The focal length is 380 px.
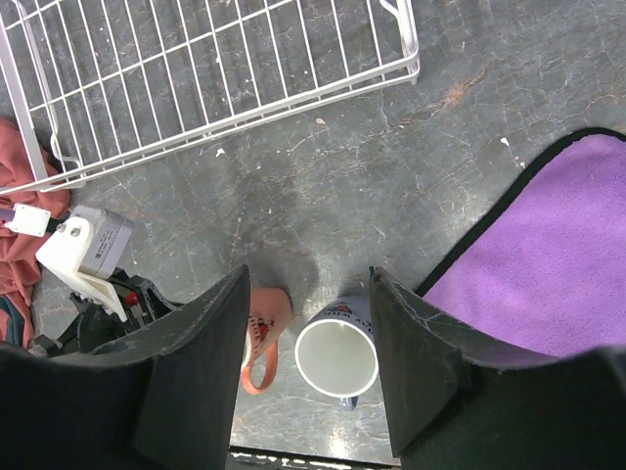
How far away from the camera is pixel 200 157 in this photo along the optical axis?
40.4 cm

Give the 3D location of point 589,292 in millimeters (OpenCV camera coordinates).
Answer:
(230, 46, 314)

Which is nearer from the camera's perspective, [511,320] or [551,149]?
[551,149]

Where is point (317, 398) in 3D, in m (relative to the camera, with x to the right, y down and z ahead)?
(0.005, 0.178, 0.418)

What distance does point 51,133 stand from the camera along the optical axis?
0.460 meters

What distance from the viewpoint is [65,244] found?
23.3 centimetres

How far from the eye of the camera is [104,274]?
244mm

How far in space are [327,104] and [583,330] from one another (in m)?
0.296

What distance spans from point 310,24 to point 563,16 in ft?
0.665

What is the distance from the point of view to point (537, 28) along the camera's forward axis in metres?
0.294

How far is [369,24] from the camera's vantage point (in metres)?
0.330

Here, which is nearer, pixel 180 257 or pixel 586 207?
pixel 586 207

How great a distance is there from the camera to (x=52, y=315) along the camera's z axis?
0.519m

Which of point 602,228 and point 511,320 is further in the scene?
point 511,320

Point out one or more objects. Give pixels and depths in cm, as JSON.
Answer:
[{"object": "grey-blue mug", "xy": [337, 352], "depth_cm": 32.0}, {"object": "orange mug", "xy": [270, 313], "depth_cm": 35.4}]

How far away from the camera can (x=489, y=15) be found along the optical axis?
0.990 ft

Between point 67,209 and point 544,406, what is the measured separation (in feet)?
1.784

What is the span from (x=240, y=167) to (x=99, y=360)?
1.134 feet
